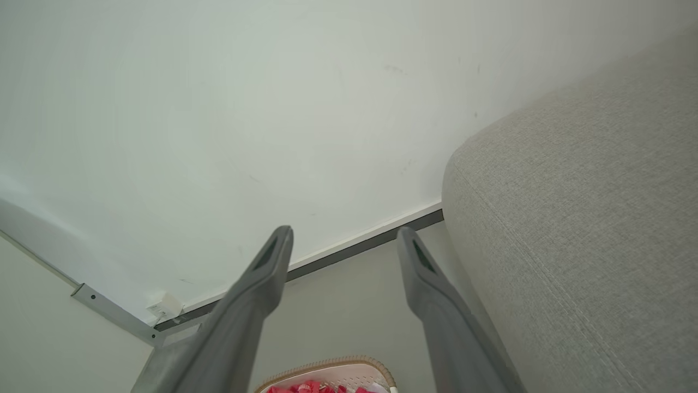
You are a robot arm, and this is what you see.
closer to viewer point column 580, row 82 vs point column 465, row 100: Point column 580, row 82
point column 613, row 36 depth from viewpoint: 0.521 m
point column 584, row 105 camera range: 0.294 m
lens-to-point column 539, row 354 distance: 0.218 m
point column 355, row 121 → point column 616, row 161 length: 0.493 m
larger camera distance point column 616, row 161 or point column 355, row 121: Point column 355, row 121
